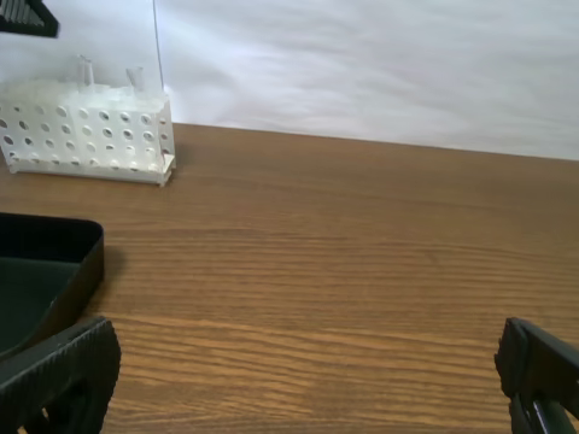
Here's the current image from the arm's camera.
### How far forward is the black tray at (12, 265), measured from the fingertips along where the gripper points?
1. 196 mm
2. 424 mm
1

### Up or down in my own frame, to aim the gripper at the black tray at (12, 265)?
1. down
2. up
1

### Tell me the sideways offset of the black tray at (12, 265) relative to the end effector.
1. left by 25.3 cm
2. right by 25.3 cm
1

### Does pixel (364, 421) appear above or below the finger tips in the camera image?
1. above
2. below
2

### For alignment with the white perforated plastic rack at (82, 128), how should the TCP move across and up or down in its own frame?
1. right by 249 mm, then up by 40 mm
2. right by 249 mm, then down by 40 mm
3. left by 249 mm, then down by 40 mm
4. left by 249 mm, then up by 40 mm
3

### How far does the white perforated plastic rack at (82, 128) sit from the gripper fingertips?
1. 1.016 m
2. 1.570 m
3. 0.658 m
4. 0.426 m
4

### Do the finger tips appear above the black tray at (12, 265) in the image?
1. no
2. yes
1

